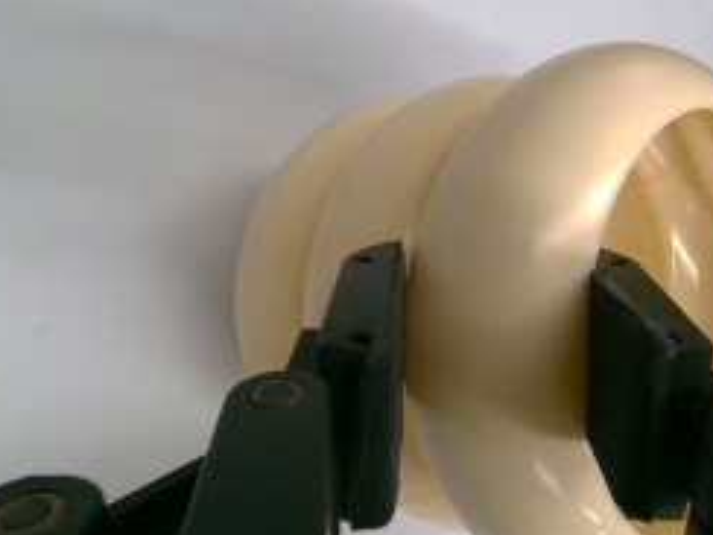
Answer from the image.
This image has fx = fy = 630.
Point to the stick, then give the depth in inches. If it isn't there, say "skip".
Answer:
skip
Say the depth of point (165, 144). (in inches)
Answer:
7.1 in
How much is the distance from point (42, 77) to point (59, 223) in inches?
Answer:
1.4 in
